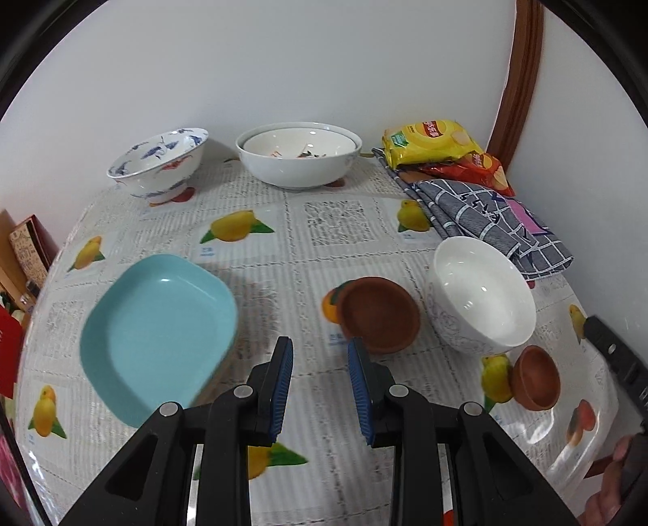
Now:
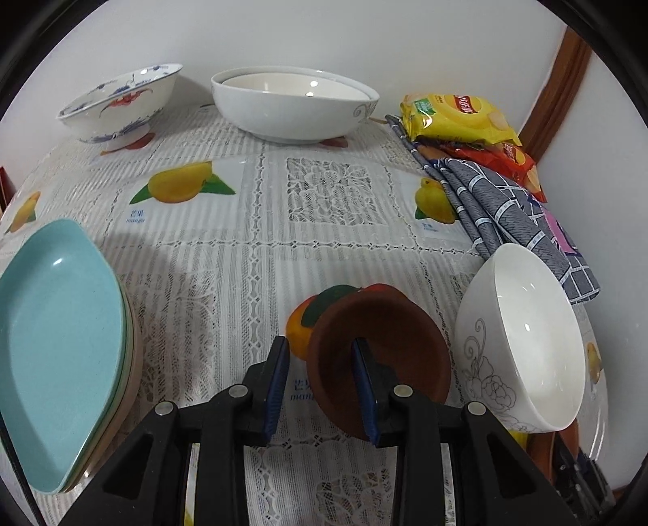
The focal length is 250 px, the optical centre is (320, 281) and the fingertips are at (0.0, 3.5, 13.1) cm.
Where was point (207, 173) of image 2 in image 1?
[252, 219]
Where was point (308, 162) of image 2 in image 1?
[319, 203]
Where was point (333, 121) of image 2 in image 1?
[331, 171]
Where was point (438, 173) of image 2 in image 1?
[415, 193]
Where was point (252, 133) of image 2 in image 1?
[273, 185]
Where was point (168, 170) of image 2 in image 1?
[222, 218]
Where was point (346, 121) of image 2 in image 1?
[341, 169]
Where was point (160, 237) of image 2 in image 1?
[230, 264]
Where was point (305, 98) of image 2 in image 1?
[308, 158]
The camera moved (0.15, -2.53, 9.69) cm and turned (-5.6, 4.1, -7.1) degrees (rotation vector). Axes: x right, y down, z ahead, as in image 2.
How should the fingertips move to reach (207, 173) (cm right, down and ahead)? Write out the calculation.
In image 1: (252, 219)
Lens distortion: too large to triangulate
Depth by eye ≈ 17.8 cm
Right of the camera ≈ -9.3 cm
Down from the camera ≈ -8.9 cm
From the fingertips = (right, down, depth) - fingertips = (-9.3, -8.9, 17.8) - (0.0, 3.5, 13.1) = (-9.3, -12.4, 4.7) cm
Would closing now pinch that exact spot? no
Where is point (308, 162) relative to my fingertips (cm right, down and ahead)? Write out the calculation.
In image 1: (319, 203)
Lens distortion: too large to triangulate
Depth by eye ≈ 21.0 cm
Right of the camera ≈ -1.0 cm
Down from the camera ≈ -10.9 cm
From the fingertips = (right, down, depth) - fingertips = (-1.0, -10.9, 21.0) - (0.0, 3.5, 13.1) = (-1.0, -14.4, 7.9) cm
Would closing now pinch that exact spot? no
